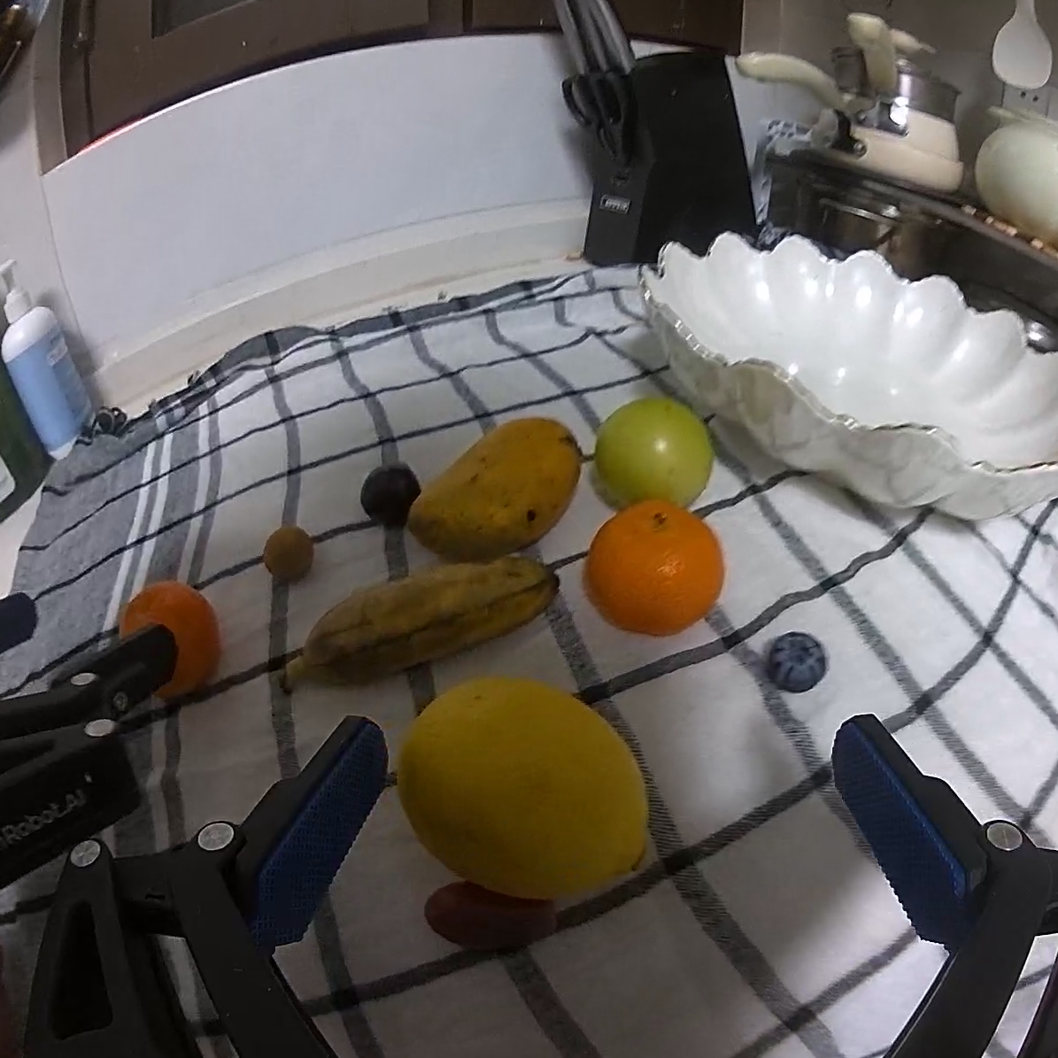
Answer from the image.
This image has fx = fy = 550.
Question: If I tell you to grab whichever is farther left in the image, which do you take, the mango or the small brown fruit at pixel (288, 552)?
(1) the mango
(2) the small brown fruit
Answer: 2

Question: Which way must the camera pan, right or left, for the small brown fruit at pixel (288, 552) to leave the frame without ever passing the middle?
(1) right
(2) left
Answer: 1

Question: After a horizontal flip of the image, would the banana sit on the left side of the green apple?
(1) no
(2) yes
Answer: 1

Question: Would the claim 'the banana sits to the left of the green apple from the camera's view' be accurate?
(1) no
(2) yes
Answer: 2

Question: Would sliding the blueberry a little rightward in the image bring it nearer to the dark plum?
(1) yes
(2) no
Answer: 2

Question: If this photo were turned upside down, which would then appear higher in it: the green apple or the blueberry?
(1) the green apple
(2) the blueberry
Answer: 2

